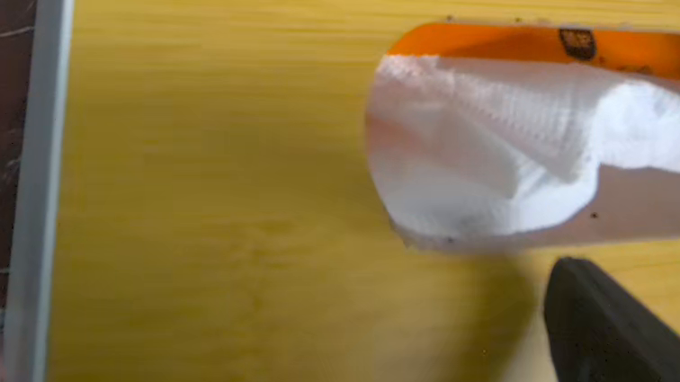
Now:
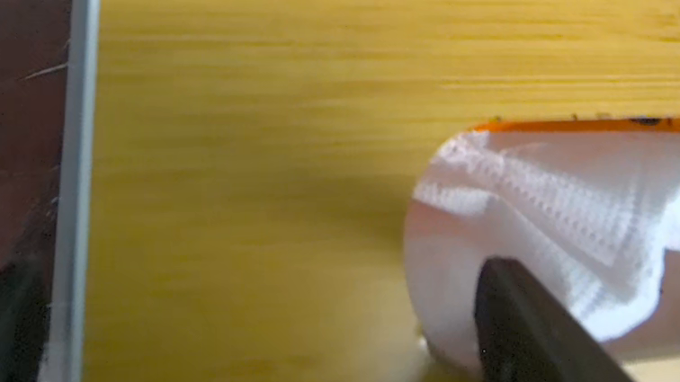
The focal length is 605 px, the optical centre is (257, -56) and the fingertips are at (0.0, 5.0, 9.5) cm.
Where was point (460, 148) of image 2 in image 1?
[413, 72]
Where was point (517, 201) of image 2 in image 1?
[468, 110]
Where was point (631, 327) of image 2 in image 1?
[573, 213]
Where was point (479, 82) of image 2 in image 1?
out of view
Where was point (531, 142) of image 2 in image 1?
[476, 63]
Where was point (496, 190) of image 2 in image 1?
[448, 103]
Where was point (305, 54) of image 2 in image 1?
out of view
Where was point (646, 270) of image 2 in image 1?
[586, 157]
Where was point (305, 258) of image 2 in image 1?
[276, 132]
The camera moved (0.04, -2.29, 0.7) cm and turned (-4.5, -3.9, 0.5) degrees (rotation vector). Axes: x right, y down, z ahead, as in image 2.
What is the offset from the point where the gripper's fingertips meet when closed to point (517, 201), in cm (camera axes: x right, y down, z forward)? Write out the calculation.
Match in image 1: (468, 110)
Lens distortion: small
Corrected for the turn = (468, 110) rotated by (4.5, 3.9, -0.5) degrees = (512, 62)
Disparity in y = 62 - 201 = -139 px
Pixels from centre = 62 - (-56) = 118 px
Depth = (focal length * move down - pixels from centre * move ahead) / disparity = (605 * (-2.29) - 118 * 0.7) / (-139) = (-1385.45 - 82.6) / (-139) = -1468.05 / (-139) = 10.6 cm
Right of the camera: about 4.6 cm
Down from the camera: about 4.2 cm
From the fingertips = (right, down, depth) - fingertips = (4.6, 4.2, 10.6) - (0.0, 5.0, 9.5) = (4.6, -0.8, 1.1) cm
Between the fingers? maybe
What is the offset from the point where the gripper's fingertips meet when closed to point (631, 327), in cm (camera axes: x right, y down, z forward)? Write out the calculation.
Match in image 1: (573, 213)
Lens distortion: small
Corrected for the turn = (573, 213) rotated by (4.5, 3.9, -0.5) degrees = (619, 164)
Disparity in y = 164 - 327 = -163 px
Pixels from centre = 164 - (-56) = 220 px
Depth = (focal length * move down - pixels from centre * move ahead) / disparity = (605 * (-2.29) - 220 * 0.7) / (-163) = (-1385.45 - 154) / (-163) = -1539.45 / (-163) = 9.4 cm
Right of the camera: about 5.9 cm
Down from the camera: about 5.6 cm
From the fingertips = (right, down, depth) - fingertips = (5.9, 5.6, 9.4) - (0.0, 5.0, 9.5) = (5.9, 0.6, -0.1) cm
Between the fingers? no
